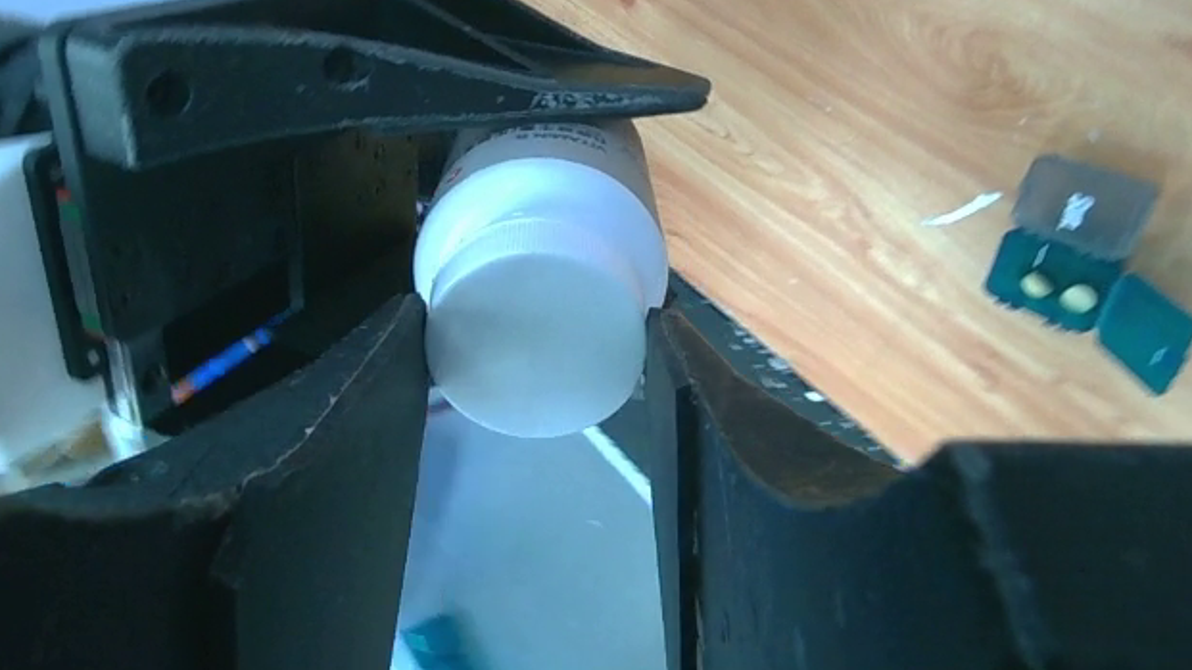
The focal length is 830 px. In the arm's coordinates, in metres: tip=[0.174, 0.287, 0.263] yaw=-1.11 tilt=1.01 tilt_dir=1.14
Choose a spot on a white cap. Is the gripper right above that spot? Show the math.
White cap: at (534, 325)
Going straight down, the gripper lands at: (536, 315)
Gap right in the image ≈ 0.008 m
Gap up in the image ≈ 0.002 m
Image right, in the arm's axes = (cos(yaw), sin(yaw)) = (cos(-1.11), sin(-1.11)) = (0.445, -0.896)
Image up, in the arm's axes = (-sin(yaw), cos(yaw)) = (0.896, 0.445)
Move = gap right × image right + gap up × image up = 0.008 × (0.445, -0.896) + 0.002 × (0.896, 0.445) = (0.005, -0.006) m
New position = tip + move = (0.174, 0.287) + (0.005, -0.006) = (0.179, 0.281) m
Length of the move = √(0.005² + (-0.006)²) = 0.008 m
Lined up (within 0.02 m)? 0.008 < 0.02, so yes
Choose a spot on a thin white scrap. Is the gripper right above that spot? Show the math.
Thin white scrap: at (987, 200)
Going straight down, the gripper lands at: (536, 315)
Gap right in the image ≈ -0.009 m (as if seen from straight overhead; perspective puts the point's pixel right of the landing spot)
Gap up in the image ≈ -0.005 m (as if seen from straight overhead; perspective puts the point's pixel above the landing spot)
Image right, in the arm's axes = (cos(yaw), sin(yaw)) = (cos(-1.11), sin(-1.11)) = (0.445, -0.896)
Image up, in the arm's axes = (-sin(yaw), cos(yaw)) = (0.896, 0.445)
Move = gap right × image right + gap up × image up = -0.009 × (0.445, -0.896) + (-0.005) × (0.896, 0.445) = (-0.008, 0.006) m
New position = tip + move = (0.174, 0.287) + (-0.008, 0.006) = (0.166, 0.293) m
Length of the move = √((-0.008)² + 0.006²) = 0.010 m
Lined up (within 0.02 m)? 0.010 < 0.02, so yes
